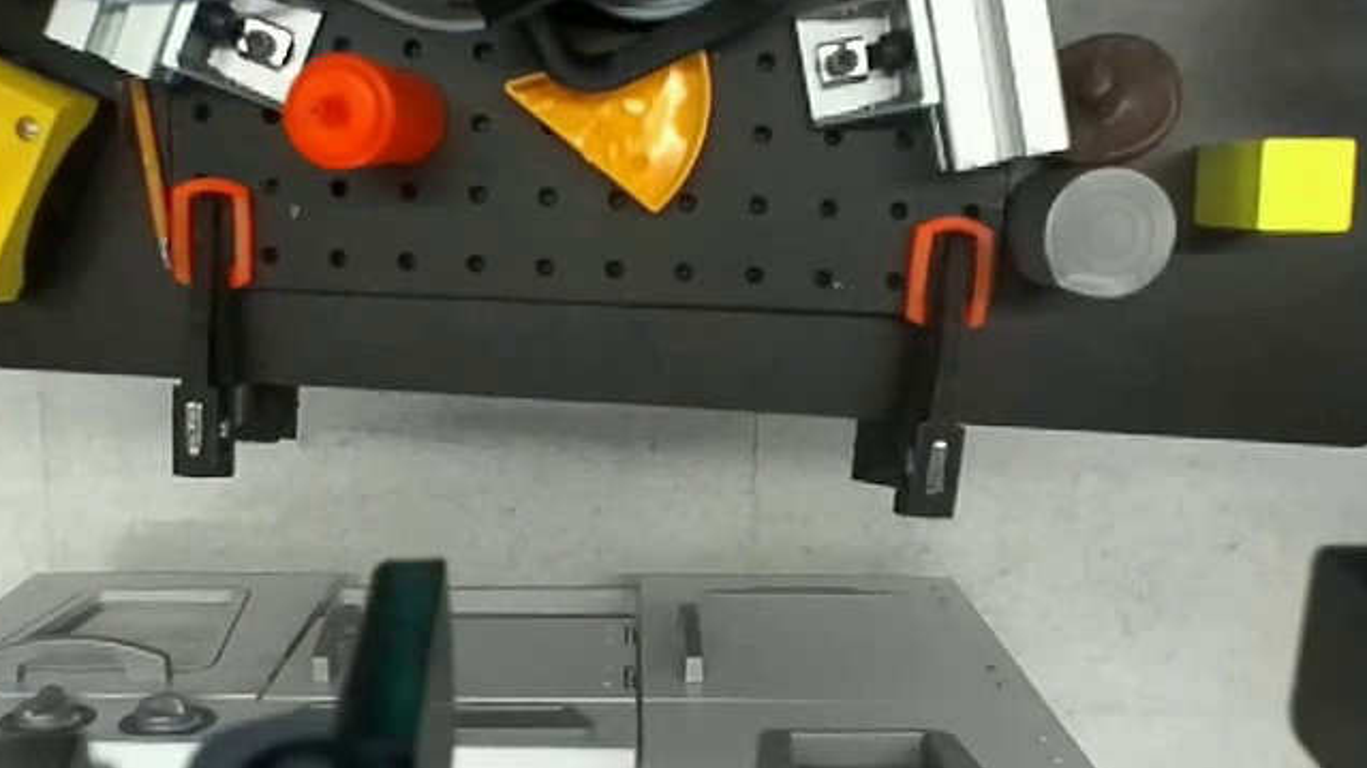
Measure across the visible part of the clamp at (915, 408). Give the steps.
Actual span: about 10.7 cm
Edges: (898, 515), (947, 219)
Span in pixels = sqrt((947 - 898)^2 + (515 - 219)^2) = 300 px
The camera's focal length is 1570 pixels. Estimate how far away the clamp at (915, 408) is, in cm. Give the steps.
Depth = focal length * actual span / span in pixels = 1570 * 10.7 / 300 = 56.0 cm
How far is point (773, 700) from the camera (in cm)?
100.1
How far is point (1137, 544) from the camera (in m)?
1.349
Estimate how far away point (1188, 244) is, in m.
0.577
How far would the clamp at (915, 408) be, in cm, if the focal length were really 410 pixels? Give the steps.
Depth = focal length * actual span / span in pixels = 410 * 10.7 / 300 = 14.6 cm
